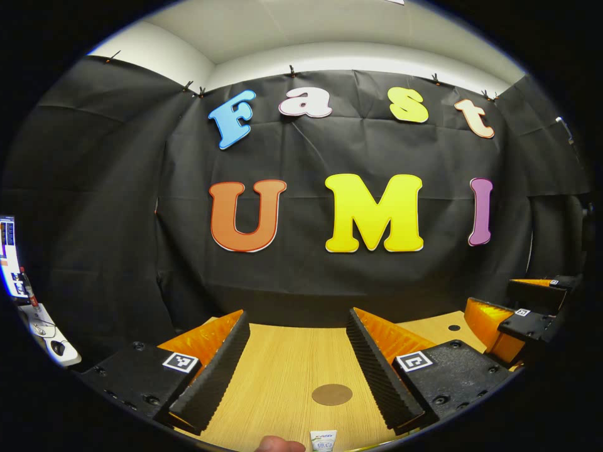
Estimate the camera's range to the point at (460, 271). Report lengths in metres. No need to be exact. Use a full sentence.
The estimated depth of the point at (460, 271) from the camera is 0.60 metres.
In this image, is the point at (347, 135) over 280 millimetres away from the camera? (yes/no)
Yes.
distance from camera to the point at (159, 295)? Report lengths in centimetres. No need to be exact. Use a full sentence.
From the lens, the point at (159, 295) is about 60 centimetres away.
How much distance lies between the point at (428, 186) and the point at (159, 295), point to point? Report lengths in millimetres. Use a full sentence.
The direct distance between the point at (428, 186) and the point at (159, 295) works out to 1126 millimetres.
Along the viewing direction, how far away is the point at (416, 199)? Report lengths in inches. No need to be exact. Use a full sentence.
The point at (416, 199) lies at roughly 25 inches from the camera.
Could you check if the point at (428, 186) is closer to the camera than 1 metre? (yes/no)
Yes.
